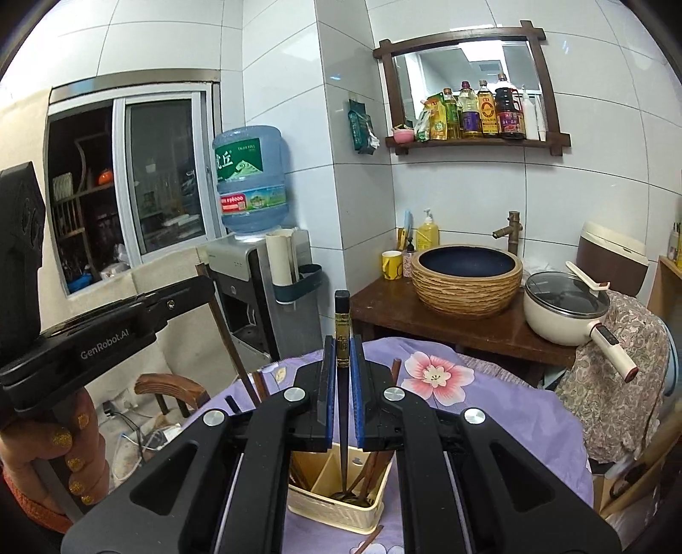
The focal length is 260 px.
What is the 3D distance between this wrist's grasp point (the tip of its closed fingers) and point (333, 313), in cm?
94.3

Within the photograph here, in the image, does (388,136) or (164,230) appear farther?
(388,136)

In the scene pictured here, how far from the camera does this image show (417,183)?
1.063 meters

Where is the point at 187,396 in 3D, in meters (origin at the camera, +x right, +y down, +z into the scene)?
(-0.370, 0.293, 0.506)

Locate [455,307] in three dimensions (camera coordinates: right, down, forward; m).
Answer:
(0.326, 0.091, 0.693)

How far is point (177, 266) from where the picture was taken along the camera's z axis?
914 millimetres

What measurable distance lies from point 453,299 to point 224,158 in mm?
855

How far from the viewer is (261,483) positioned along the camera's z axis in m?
0.041

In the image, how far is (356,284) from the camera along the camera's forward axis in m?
1.015

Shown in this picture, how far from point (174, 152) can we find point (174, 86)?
308 mm

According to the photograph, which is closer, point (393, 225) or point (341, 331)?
point (341, 331)

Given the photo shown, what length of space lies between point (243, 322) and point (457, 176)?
1.095 meters

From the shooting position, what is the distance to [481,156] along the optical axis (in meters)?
0.851

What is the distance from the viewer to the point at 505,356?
0.610m

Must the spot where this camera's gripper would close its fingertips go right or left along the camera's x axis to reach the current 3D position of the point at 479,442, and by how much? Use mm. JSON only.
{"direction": "right", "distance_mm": 35}

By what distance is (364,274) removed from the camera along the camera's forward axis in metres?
1.046

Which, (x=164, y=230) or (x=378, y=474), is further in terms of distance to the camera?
(x=164, y=230)

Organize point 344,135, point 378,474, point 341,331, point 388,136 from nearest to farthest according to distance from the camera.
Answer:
1. point 341,331
2. point 378,474
3. point 344,135
4. point 388,136

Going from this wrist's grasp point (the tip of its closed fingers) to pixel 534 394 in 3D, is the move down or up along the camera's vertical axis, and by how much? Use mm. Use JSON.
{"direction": "down", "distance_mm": 195}

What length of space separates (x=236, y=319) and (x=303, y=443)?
1.111 meters

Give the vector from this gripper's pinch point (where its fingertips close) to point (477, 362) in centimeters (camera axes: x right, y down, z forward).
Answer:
(31.5, 16.7, 39.7)

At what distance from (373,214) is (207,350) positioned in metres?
0.942

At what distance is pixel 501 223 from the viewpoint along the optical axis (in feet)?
2.914

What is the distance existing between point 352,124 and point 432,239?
0.564 meters

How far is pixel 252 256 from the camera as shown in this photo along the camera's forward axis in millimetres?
808

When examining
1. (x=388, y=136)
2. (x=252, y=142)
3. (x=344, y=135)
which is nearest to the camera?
(x=252, y=142)

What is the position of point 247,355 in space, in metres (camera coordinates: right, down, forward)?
(-0.406, 0.350, 1.055)
